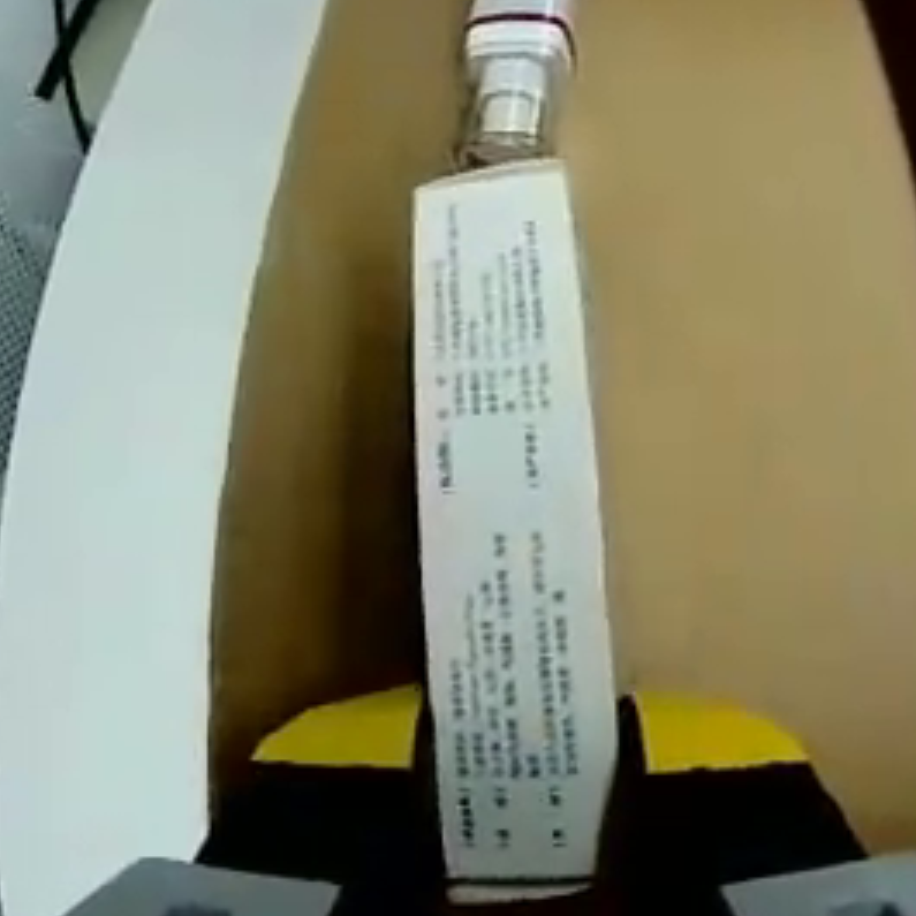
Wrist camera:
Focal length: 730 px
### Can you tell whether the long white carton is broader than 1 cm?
Yes.

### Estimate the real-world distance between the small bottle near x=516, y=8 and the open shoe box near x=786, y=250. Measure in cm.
9.7 cm.

